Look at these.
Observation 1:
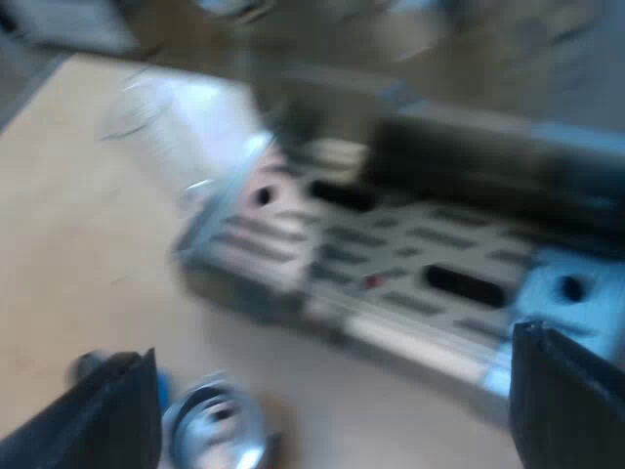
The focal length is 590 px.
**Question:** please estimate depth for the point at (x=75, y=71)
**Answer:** 71.7 cm

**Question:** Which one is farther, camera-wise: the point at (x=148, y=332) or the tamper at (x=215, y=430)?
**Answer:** the point at (x=148, y=332)

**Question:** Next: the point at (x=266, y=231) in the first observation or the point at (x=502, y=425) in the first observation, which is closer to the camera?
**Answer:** the point at (x=502, y=425) in the first observation

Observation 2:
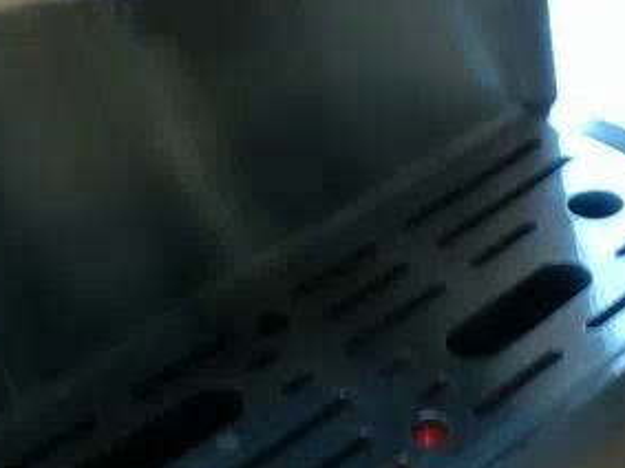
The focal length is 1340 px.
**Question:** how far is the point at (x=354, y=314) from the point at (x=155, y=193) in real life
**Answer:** 7.0 cm

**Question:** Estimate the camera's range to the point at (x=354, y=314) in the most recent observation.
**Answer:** 40.5 cm

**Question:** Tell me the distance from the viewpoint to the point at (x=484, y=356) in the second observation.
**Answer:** 39.2 cm

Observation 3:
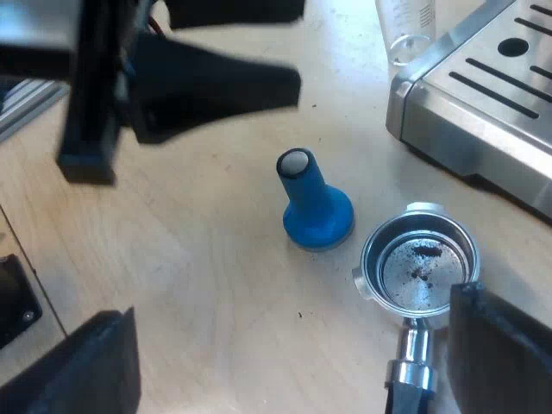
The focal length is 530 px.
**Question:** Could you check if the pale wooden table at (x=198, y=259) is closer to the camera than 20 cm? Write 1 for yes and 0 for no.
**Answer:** 0

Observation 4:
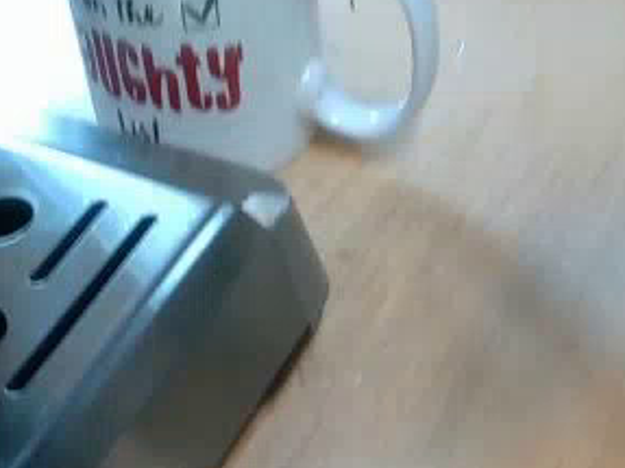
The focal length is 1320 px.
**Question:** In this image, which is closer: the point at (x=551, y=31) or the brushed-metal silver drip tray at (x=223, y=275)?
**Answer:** the brushed-metal silver drip tray at (x=223, y=275)

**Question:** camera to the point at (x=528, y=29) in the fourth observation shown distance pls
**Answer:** 49.6 cm

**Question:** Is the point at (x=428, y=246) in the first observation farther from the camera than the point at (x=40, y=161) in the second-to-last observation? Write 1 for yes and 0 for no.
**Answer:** 0

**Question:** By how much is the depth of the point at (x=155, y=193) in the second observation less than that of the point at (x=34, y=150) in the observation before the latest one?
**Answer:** 14.7 cm

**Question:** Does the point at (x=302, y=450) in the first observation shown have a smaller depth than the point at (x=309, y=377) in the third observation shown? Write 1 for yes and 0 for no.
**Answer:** 0

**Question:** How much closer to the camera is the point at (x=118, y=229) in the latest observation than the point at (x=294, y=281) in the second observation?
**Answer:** 7.6 cm

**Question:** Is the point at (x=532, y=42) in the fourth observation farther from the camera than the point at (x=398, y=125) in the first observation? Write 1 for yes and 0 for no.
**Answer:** 1

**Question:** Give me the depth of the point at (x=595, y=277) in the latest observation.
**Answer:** 40.0 cm

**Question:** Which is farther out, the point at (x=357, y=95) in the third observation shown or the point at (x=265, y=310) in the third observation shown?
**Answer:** the point at (x=357, y=95) in the third observation shown

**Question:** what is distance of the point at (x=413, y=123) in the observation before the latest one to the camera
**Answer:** 36.3 cm

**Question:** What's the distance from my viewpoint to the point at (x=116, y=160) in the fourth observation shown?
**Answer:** 37.0 cm

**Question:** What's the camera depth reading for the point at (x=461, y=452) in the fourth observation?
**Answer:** 35.5 cm

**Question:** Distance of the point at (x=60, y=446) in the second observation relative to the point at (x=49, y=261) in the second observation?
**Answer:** 5.1 cm

